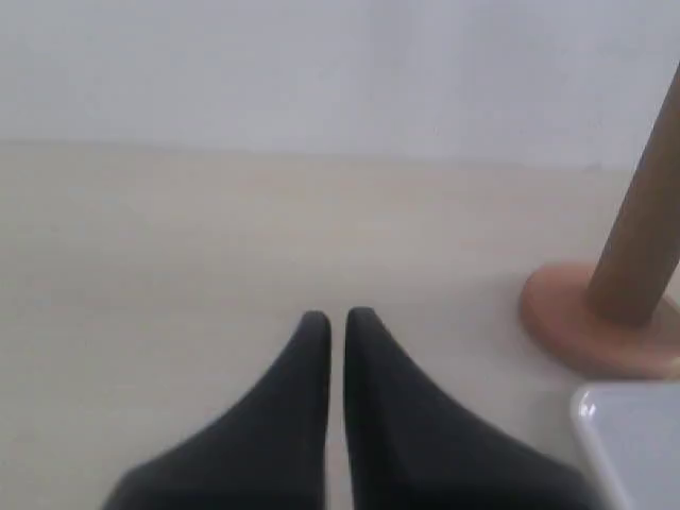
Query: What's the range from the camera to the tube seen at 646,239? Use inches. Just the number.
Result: 14.7
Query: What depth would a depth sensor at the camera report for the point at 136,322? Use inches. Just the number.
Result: 15.2
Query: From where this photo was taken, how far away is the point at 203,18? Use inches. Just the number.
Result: 22.6
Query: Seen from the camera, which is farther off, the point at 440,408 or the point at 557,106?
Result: point at 557,106
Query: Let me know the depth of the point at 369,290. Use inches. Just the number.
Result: 17.0
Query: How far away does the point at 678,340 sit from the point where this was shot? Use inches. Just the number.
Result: 14.9
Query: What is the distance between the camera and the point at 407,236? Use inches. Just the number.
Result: 19.8
